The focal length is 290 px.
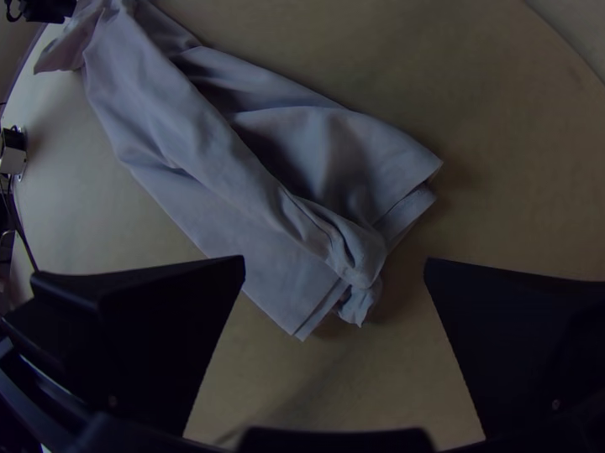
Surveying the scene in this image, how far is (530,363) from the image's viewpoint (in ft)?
0.15

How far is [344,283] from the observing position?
222mm

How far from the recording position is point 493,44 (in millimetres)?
200

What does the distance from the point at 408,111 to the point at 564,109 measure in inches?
7.28

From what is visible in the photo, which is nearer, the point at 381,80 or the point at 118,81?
the point at 381,80

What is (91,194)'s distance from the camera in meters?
0.29

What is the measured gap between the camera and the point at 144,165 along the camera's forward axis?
26.1 centimetres

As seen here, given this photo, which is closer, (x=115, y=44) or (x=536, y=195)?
(x=536, y=195)

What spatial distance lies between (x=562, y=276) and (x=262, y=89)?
0.35 m

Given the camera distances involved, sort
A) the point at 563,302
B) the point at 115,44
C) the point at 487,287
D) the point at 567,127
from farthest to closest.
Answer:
the point at 115,44 → the point at 567,127 → the point at 487,287 → the point at 563,302

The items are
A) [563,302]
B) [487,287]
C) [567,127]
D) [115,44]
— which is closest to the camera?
[563,302]

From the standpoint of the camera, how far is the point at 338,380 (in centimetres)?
24.9

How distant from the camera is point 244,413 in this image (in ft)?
0.89

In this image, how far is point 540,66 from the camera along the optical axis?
0.624ft

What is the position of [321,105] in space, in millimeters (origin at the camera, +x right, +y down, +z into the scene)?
(14, -100, 223)

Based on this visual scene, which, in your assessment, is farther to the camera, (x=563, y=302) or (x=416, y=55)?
(x=416, y=55)

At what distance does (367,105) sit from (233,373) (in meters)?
0.29

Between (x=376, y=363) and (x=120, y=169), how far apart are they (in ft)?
1.10

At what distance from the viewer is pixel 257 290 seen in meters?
0.25

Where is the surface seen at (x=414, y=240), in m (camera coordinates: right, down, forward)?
(0.093, 0.013, 0.229)

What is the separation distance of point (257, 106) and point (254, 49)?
2.72 inches

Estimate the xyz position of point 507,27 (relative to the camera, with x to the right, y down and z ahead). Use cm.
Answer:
(21.5, -21.0, 19.4)

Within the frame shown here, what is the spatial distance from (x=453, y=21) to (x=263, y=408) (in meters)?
0.45
